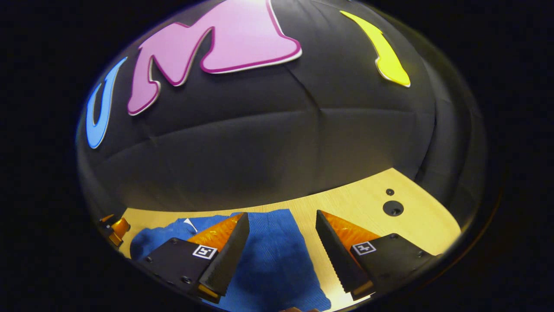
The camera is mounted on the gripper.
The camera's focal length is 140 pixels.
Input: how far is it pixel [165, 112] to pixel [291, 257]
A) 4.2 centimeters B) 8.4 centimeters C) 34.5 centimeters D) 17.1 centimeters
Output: C
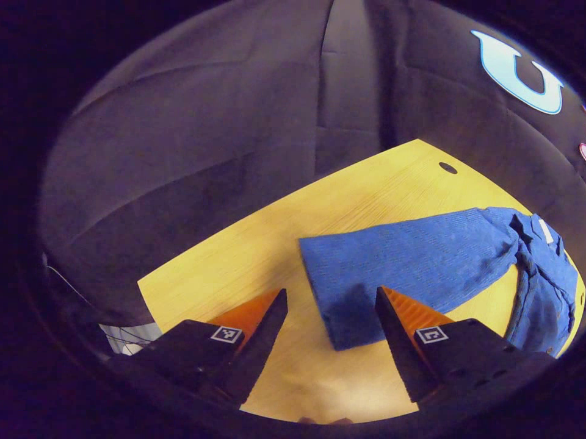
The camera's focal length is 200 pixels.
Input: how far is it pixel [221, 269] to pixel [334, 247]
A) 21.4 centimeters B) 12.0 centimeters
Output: B
